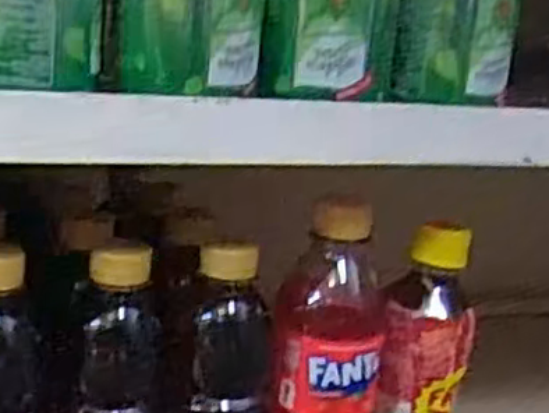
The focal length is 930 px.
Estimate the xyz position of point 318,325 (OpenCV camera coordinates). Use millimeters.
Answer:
(22, 60, 471)

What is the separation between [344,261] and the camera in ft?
1.558

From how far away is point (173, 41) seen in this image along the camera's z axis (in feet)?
1.278

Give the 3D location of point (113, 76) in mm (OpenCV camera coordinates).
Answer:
(-70, -57, 406)

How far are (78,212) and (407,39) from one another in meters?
0.188

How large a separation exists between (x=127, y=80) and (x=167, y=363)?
14.3 centimetres

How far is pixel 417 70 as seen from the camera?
455 mm

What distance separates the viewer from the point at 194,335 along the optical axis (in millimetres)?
458

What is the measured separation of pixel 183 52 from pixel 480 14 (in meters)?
0.145

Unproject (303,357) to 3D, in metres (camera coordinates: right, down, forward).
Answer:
(0.014, 0.077, 0.471)

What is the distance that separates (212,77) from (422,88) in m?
0.117

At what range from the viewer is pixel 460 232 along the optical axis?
1.644 feet

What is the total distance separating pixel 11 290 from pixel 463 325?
0.235m

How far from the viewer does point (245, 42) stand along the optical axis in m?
0.397

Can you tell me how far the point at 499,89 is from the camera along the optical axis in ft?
1.504

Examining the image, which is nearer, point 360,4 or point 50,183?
point 360,4

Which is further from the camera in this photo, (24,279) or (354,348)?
(354,348)

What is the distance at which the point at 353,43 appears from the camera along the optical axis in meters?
0.408

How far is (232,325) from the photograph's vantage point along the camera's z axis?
0.463m

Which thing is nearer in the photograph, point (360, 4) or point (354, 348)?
point (360, 4)

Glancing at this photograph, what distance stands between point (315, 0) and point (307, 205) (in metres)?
0.112
